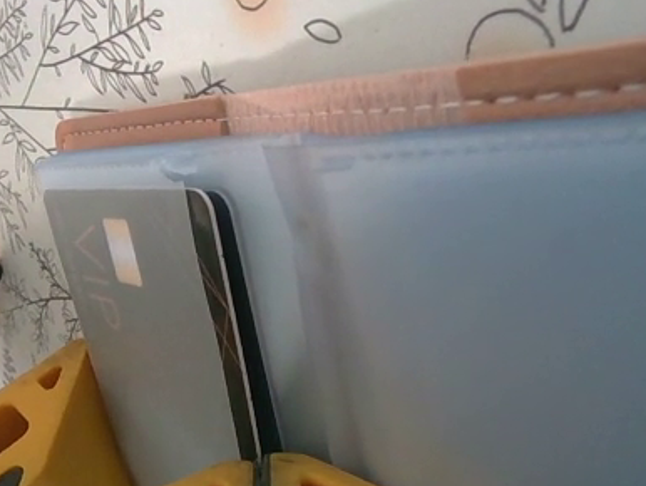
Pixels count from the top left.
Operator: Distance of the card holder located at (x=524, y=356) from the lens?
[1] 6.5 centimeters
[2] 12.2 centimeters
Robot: 1
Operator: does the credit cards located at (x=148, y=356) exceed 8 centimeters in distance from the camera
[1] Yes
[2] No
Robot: 1
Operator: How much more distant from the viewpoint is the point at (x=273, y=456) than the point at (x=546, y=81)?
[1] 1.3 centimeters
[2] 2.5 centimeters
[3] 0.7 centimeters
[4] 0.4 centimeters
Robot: 2
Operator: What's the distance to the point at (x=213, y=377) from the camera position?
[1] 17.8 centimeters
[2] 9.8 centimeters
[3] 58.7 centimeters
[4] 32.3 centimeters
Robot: 2
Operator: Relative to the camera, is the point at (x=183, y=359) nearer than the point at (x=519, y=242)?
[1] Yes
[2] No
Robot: 2
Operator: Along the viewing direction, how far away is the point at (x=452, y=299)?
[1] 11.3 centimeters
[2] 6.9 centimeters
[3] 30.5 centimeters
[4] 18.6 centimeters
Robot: 2
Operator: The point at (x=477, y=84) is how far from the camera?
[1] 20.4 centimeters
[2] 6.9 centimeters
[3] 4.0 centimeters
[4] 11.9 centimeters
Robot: 2
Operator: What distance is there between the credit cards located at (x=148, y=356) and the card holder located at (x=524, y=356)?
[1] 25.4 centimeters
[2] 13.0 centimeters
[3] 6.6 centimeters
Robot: 3
